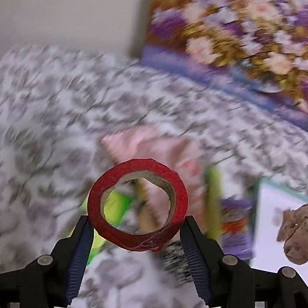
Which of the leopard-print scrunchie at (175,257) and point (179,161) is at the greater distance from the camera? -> Given the leopard-print scrunchie at (175,257) and point (179,161), the farther one from the lens is point (179,161).
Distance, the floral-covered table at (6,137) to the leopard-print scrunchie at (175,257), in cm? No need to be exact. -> The straight-line distance between the floral-covered table at (6,137) and the leopard-print scrunchie at (175,257) is 39 centimetres.
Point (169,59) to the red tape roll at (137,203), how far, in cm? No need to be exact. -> A straight line from point (169,59) to the red tape roll at (137,203) would be 39 centimetres long.
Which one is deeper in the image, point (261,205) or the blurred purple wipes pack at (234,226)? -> Of the blurred purple wipes pack at (234,226) and point (261,205), the one sitting further away is point (261,205).
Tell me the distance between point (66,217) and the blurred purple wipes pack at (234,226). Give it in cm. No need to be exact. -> Straight-line distance, point (66,217) to the blurred purple wipes pack at (234,226): 26 centimetres.
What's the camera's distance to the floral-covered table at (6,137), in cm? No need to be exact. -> Seen from the camera, the floral-covered table at (6,137) lies at a depth of 35 centimetres.
